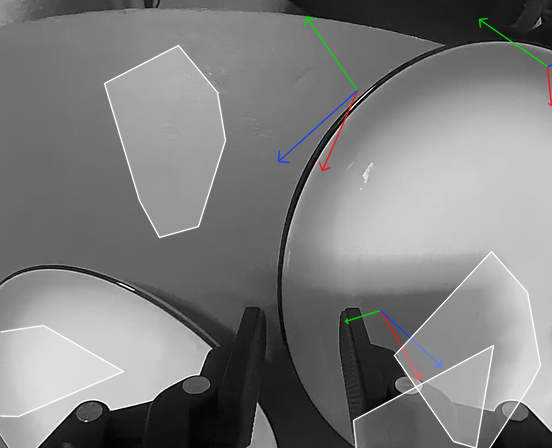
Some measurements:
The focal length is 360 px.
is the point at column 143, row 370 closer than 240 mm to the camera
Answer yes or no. yes
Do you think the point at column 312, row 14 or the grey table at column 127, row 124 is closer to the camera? the grey table at column 127, row 124
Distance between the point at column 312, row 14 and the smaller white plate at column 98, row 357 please 420 mm
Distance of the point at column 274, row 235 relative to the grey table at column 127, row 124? 84 mm
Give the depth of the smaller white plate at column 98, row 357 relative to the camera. 150 mm
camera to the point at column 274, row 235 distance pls 152 mm
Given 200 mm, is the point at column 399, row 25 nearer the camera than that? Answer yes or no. no
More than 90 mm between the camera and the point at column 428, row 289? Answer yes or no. yes
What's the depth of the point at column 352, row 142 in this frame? 115 mm
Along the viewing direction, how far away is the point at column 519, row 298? 130 mm
